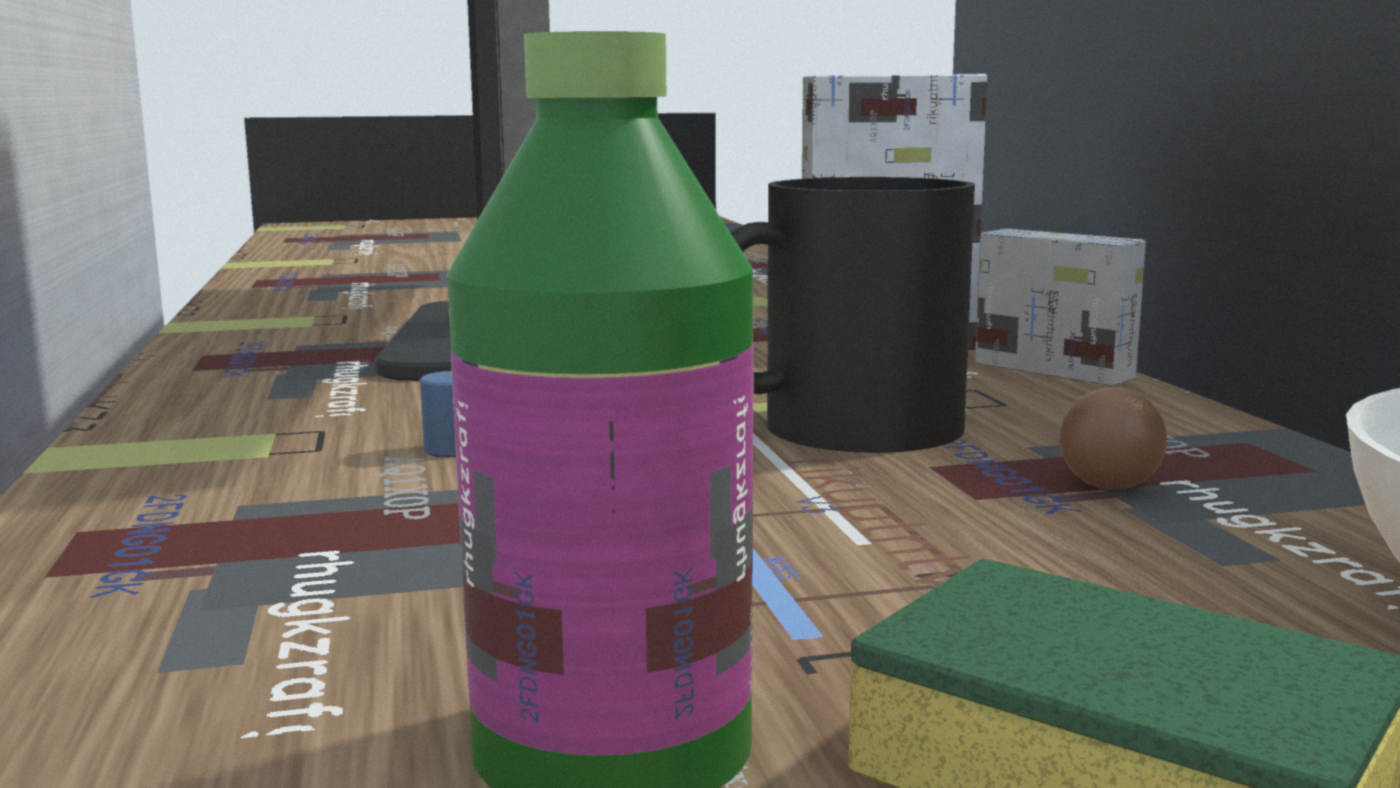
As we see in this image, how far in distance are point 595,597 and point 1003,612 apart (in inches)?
3.93

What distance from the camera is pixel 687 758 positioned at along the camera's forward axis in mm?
281

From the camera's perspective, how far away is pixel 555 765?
0.277 metres

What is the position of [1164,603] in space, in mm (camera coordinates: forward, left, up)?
(306, -111, -50)

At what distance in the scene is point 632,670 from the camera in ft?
0.888

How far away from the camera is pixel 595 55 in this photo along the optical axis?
259mm

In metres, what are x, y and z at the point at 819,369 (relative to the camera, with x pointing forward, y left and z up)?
(0.554, -0.052, 0.011)

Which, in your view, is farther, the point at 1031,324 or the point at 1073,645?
the point at 1031,324

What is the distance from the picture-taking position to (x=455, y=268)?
272mm

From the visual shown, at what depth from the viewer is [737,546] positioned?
28.2 cm

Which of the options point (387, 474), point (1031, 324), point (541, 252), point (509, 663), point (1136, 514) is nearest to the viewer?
point (541, 252)

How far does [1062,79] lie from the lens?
1.444 metres

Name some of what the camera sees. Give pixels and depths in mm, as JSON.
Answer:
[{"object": "ball", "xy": [1113, 438], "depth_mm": 481}, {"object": "bottle", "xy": [604, 443], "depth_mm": 259}]

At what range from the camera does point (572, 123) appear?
0.264 metres

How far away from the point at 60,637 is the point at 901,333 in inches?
13.16

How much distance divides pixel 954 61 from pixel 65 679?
1.552 m

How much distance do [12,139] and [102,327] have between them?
29.3 cm
